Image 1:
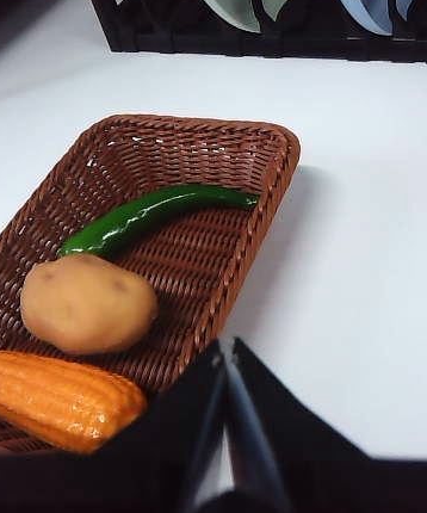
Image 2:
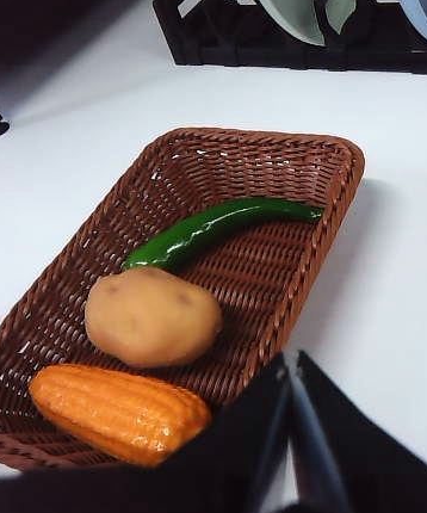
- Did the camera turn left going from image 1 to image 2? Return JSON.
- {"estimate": "yes"}
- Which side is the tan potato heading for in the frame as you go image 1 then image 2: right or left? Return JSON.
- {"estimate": "right"}
